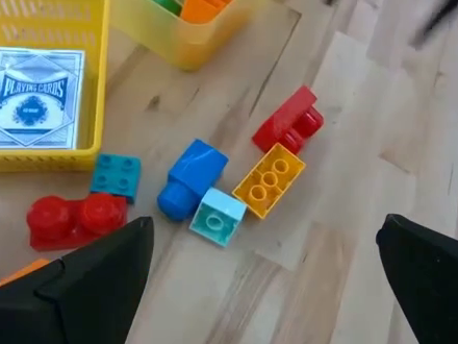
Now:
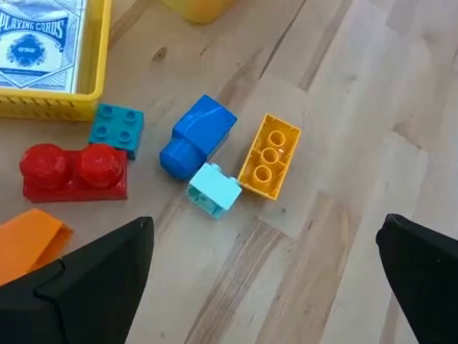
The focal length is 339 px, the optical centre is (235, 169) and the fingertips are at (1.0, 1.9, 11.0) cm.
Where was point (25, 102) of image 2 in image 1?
[31, 159]
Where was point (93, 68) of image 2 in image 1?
[91, 123]
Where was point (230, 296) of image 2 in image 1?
[232, 330]
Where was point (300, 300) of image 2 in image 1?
[299, 332]
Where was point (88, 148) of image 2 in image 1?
[90, 197]
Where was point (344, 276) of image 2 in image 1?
[341, 306]
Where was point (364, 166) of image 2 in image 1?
[355, 194]
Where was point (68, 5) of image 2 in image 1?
[67, 66]
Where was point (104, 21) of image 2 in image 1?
[100, 78]
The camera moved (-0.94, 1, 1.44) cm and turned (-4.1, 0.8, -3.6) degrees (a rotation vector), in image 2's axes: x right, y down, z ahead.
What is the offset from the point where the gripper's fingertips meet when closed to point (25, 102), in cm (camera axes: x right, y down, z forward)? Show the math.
Same point in image 1: (31, 159)
Lens distortion: small
Corrected for the turn = (31, 159) rotated by (4.1, -0.8, 3.6) degrees = (25, 121)
Shift in y = 121 − 102 = 19 px
Pixels from centre = 121 − 169 = -48 px
Depth = (focal length × move down − pixels from centre × move ahead) / shift = (339 × 1 − (-48) × 1.44) / 19 = (339 − (-69.12)) / 19 = 408.12 / 19 = 21.5 cm
Right of the camera ≈ -13.5 cm
Down from the camera ≈ -4.3 cm
From the fingertips = (right, down, depth) − fingertips = (-13.5, -4.3, 21.5) − (1.0, 1.9, 11.0) = (-14.5, -6.2, 10.5) cm
Would the fingertips close on that exact spot? no
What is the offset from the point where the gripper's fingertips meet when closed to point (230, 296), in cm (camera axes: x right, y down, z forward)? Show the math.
Same point in image 1: (232, 330)
Lens distortion: small
Corrected for the turn = (232, 330) rotated by (4.1, -0.8, 3.6) degrees = (218, 301)
Shift in x = 218 − 230 = -12 px
Pixels from centre = 218 − 235 = -17 px
Depth = (focal length × move right − pixels from centre × move ahead) / shift = (339 × (-0.94) − (-17) × 1.44) / (-12) = (-318.66 − (-24.48)) / (-12) = -294.18 / (-12) = 24.5 cm
Right of the camera = (x − centre x) × depth / focal length = (230 − 235) × 24.5 / 339 = -0.4 cm
Down from the camera = (y − centre y) × depth / focal length = (296 − 169) × 24.5 / 339 = 9.2 cm
From the fingertips = (right, down, depth) − fingertips = (-0.4, 9.2, 24.5) − (1.0, 1.9, 11.0) = (-1.4, 7.3, 13.5) cm
Would the fingertips close on that exact spot? no
